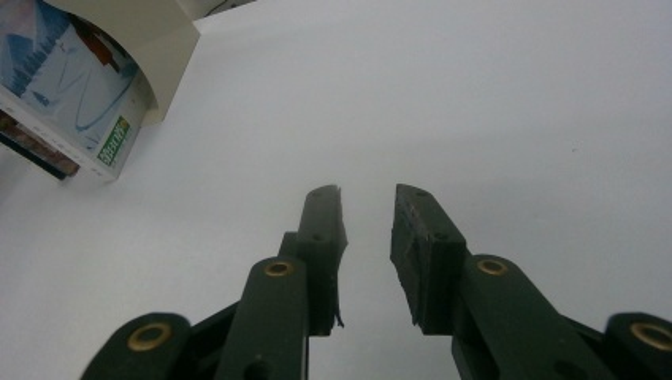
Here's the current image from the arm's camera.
- more distant: the spot at (x=206, y=257) or the books at (x=72, y=95): the books at (x=72, y=95)
- measured distance the spot at (x=625, y=353) to the books at (x=72, y=95): 13 inches
- deeper of the spot at (x=68, y=171) and the spot at (x=625, y=353): the spot at (x=68, y=171)
- the spot at (x=328, y=168) depth value: 9 inches
